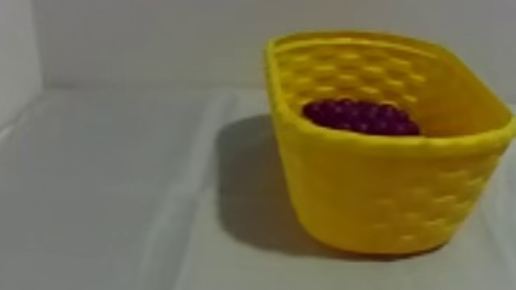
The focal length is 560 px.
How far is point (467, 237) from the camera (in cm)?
44.2
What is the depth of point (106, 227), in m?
0.454
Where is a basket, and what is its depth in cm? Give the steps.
Pixel: (386, 190)
Endpoints: (278, 142), (509, 142)
Span in pixels = 509 − 278 = 231 px
Physical span ≈ 16.5 cm
Depth = focal length × physical span ÷ span in pixels = 560 × 16.5 ÷ 231 = 40.0 cm
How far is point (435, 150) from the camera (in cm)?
35.7
